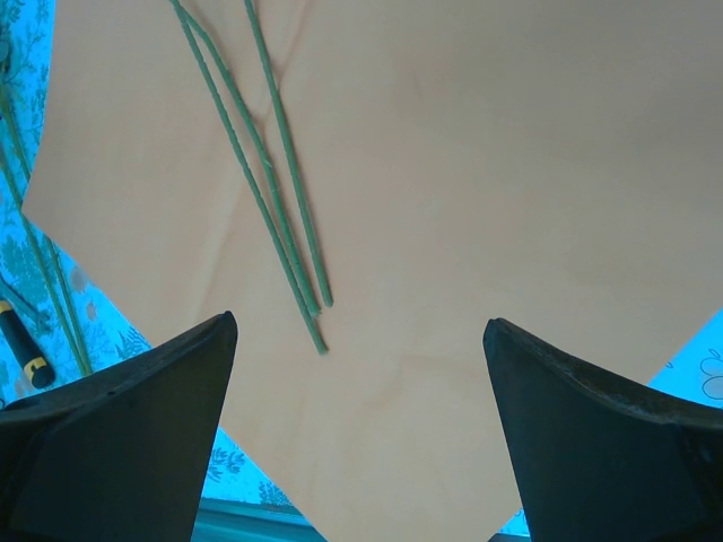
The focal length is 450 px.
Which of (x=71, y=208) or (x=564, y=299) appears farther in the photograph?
(x=71, y=208)

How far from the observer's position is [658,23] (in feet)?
0.62

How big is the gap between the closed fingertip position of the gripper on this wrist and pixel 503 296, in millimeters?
125

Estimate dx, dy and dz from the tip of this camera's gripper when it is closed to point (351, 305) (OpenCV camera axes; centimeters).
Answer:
(-0.6, 0.5, 15.2)

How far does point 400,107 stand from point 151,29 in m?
0.24

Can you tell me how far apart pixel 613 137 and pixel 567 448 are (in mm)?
170

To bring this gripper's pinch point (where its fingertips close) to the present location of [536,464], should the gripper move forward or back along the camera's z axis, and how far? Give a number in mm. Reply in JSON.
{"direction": "back", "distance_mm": 45}

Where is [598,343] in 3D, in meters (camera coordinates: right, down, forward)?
(0.120, 0.038, 0.225)

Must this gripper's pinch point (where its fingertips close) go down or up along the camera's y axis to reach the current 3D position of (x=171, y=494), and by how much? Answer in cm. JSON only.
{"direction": "down", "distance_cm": 3.2}

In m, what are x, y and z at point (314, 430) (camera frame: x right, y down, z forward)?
(-0.038, 0.124, 0.340)

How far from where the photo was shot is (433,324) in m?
0.27

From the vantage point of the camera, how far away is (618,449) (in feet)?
0.23

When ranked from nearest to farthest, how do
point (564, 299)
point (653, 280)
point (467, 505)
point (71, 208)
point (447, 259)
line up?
point (653, 280) → point (564, 299) → point (447, 259) → point (467, 505) → point (71, 208)

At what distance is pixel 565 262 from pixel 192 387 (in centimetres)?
18.9

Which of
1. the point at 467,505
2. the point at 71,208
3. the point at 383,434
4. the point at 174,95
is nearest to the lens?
the point at 467,505

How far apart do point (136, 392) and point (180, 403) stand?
0.02m

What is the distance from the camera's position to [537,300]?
237mm

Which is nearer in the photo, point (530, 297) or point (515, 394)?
point (515, 394)

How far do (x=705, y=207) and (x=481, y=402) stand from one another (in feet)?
0.50

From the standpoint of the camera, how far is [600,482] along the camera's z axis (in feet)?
0.25

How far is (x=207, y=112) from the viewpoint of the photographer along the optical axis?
0.34m

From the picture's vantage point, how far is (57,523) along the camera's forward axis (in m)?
0.07

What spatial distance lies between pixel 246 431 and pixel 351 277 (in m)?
0.18

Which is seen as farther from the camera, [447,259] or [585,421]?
[447,259]

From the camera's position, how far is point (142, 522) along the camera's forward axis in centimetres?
8.9

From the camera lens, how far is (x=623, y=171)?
206mm

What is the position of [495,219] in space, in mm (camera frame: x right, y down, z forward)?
(71, -27, 241)
